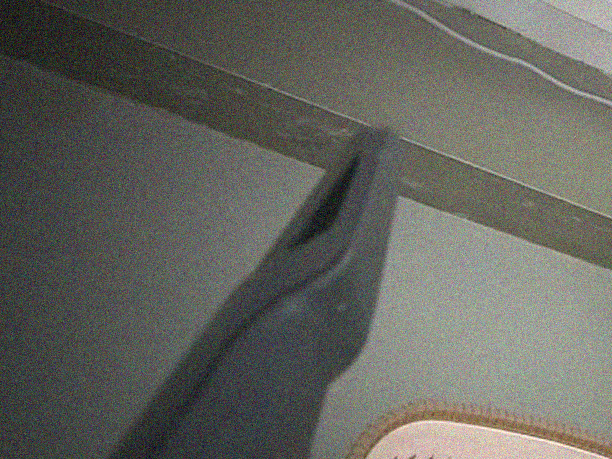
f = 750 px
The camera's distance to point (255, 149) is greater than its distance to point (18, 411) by 21.4 centimeters.
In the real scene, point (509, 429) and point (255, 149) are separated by 40.4 centimeters, point to point.
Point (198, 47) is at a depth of 75.0 centimeters.
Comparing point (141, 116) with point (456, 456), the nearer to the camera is point (456, 456).
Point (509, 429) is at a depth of 49.0 centimeters.
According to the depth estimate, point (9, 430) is 56.2 centimeters from the camera.
